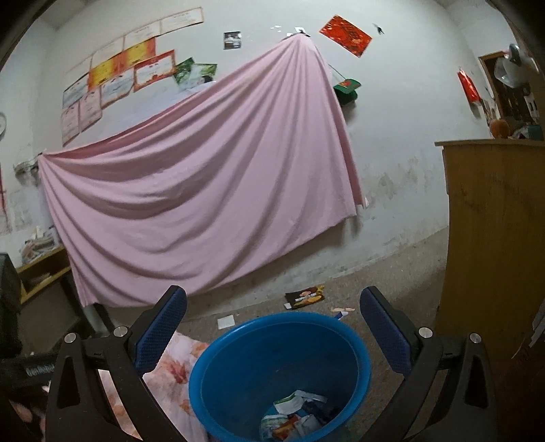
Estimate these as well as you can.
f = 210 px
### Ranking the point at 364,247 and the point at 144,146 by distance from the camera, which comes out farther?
I think the point at 364,247.

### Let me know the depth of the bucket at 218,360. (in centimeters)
Roughly 30.1 cm from the viewpoint.

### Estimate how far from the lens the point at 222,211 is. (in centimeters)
It's roughly 99.9 cm from the lens.

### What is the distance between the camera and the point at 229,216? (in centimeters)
Somewhere near 100.0 cm.

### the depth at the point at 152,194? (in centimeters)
91.3 cm.

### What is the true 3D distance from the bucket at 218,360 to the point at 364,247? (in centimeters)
About 114.0 cm apart.

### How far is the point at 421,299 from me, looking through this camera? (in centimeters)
Depth: 79.3 cm.

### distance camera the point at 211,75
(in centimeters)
Looks like 88.4 cm.

